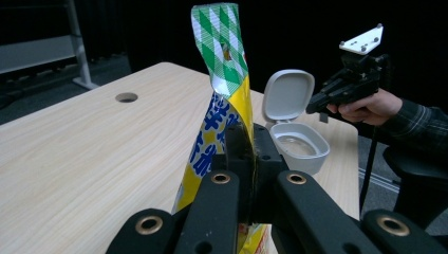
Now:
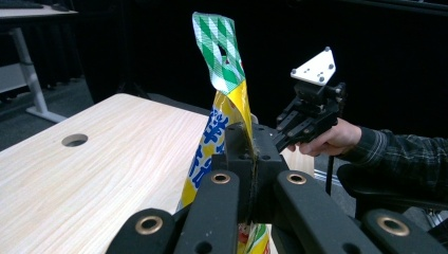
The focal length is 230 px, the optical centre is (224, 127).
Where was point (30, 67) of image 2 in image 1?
[79, 39]
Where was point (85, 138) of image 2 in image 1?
[134, 97]
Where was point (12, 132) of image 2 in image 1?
[60, 99]
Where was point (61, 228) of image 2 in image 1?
[119, 167]
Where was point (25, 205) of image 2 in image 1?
[88, 145]
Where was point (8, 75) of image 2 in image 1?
[61, 46]
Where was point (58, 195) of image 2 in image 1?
[114, 140]
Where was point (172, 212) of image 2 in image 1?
hidden
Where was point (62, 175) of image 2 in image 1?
[117, 125]
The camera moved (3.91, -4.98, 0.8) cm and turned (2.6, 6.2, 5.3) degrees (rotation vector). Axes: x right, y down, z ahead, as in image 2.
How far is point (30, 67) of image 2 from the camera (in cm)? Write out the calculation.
Same point in image 1: (79, 39)
Lens distortion: small
Without the rotation = (79, 39) rotated by (-2.6, -6.2, -5.3) degrees = (36, 60)
Disparity in y = 60 - 67 = -7 px, too small to triangulate
Depth by eye ≈ 155.4 cm
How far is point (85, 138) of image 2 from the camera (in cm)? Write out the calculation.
Same point in image 1: (134, 97)
Lens distortion: small
Without the rotation = (134, 97) rotated by (-2.6, -6.2, -5.3) degrees = (102, 116)
Disparity in y = 116 - 138 = -22 px
Pixels from centre = 116 - 127 = -11 px
Depth = (focal length * move down - pixels from centre * move ahead) / disparity = (230 * (-4.98) - (-11) * 0.8) / (-22) = (-1145.4 - (-8.8)) / (-22) = -1136.6 / (-22) = 51.7 cm
